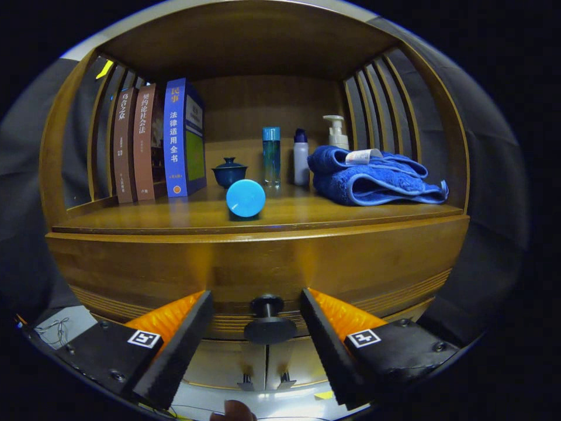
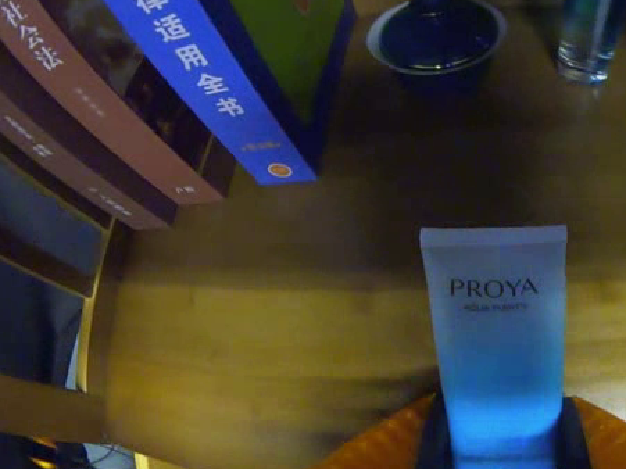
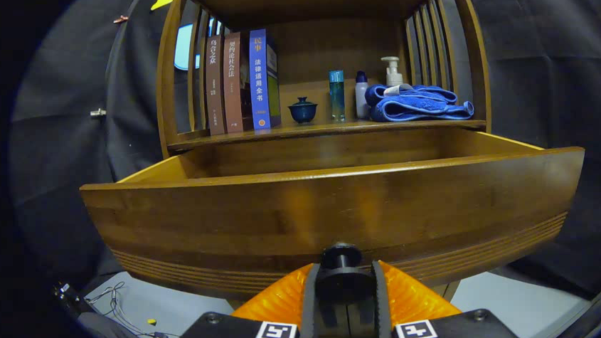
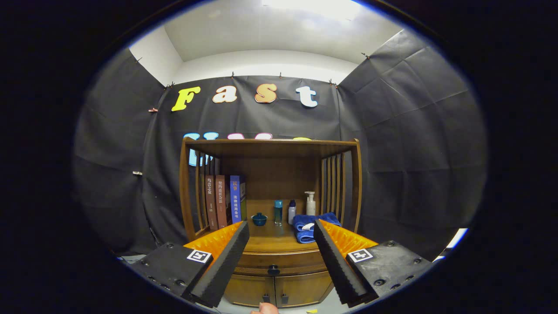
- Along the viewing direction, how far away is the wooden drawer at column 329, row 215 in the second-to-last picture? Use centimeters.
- 13.9 cm
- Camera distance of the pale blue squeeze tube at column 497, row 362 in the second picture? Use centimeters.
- 11.2 cm
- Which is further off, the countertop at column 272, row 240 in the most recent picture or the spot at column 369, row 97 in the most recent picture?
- the spot at column 369, row 97 in the most recent picture
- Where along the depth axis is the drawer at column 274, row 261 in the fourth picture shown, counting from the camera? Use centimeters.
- 33.1 cm
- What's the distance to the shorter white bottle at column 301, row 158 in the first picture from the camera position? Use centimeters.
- 37.9 cm
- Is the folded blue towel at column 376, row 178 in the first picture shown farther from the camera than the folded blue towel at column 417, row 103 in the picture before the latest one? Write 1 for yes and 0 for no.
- 0
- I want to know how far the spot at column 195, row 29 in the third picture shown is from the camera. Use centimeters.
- 38.3 cm
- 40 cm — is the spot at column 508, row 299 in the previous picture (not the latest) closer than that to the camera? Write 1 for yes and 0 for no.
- 0
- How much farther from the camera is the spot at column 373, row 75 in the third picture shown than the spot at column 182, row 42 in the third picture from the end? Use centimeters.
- 40.9 cm
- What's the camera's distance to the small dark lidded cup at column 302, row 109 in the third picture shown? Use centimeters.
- 53.3 cm
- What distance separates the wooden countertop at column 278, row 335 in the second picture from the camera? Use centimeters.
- 24.4 cm
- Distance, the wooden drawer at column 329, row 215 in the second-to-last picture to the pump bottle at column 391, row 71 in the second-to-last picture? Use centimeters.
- 52.1 cm
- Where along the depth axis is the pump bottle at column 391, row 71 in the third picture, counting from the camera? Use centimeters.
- 50.3 cm
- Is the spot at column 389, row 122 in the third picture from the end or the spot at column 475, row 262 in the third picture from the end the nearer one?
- the spot at column 475, row 262 in the third picture from the end
